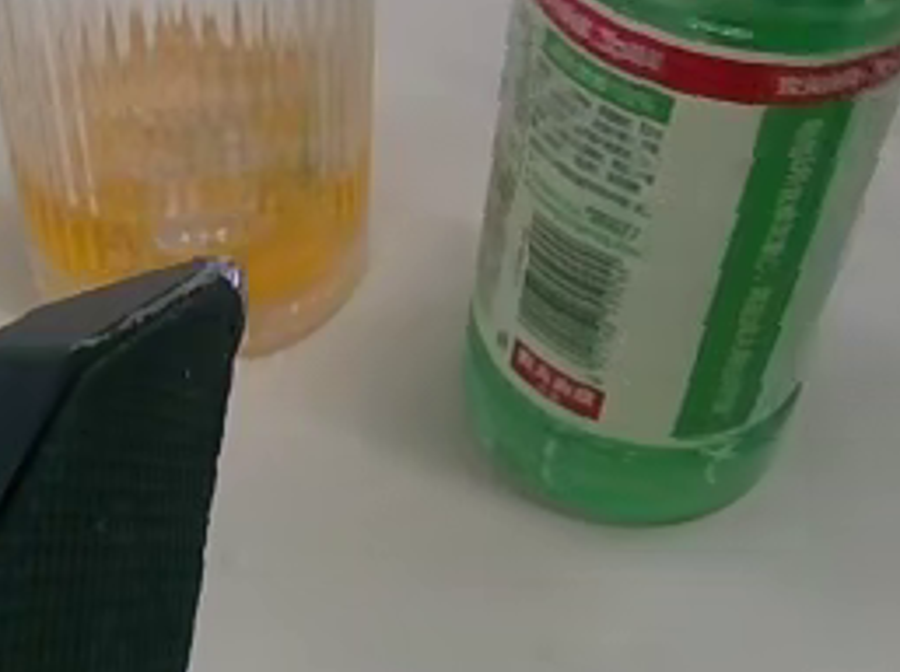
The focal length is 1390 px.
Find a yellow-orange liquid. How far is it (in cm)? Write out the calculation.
Location: (271, 194)
Endpoints: (20, 172), (365, 209)
Apparent span = sqrt((365 - 20)^2 + (209 - 172)^2) = 347 px
Actual span ≈ 6.4 cm
Distance from the camera = focal length * actual span / apparent span = 1390 * 6.4 / 347 = 25.6 cm
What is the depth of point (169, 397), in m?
0.085
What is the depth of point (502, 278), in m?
0.233
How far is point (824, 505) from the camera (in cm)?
26.3
